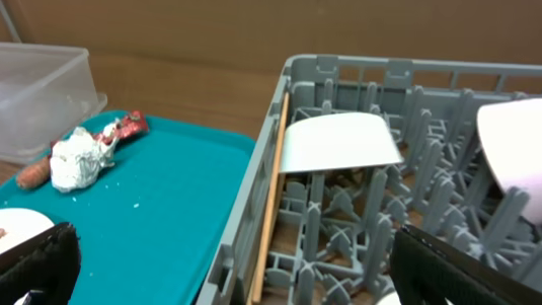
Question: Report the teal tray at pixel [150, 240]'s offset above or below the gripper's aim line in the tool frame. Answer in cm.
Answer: 19.0 centimetres down

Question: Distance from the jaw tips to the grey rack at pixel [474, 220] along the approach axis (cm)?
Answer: roughly 18.2 centimetres

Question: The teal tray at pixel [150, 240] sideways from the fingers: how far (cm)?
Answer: 9.1 centimetres left

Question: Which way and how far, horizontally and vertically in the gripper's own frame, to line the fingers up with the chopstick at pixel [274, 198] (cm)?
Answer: 3.7 centimetres right and 12.7 centimetres down

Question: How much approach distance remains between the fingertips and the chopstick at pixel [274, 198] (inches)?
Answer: roughly 7.3 inches

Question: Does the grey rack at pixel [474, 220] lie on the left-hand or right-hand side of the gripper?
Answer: right

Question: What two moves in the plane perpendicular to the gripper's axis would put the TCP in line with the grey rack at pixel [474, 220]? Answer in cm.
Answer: 23.6 centimetres right and 15.1 centimetres down

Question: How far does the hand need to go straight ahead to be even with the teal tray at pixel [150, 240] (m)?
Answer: roughly 0.193 metres

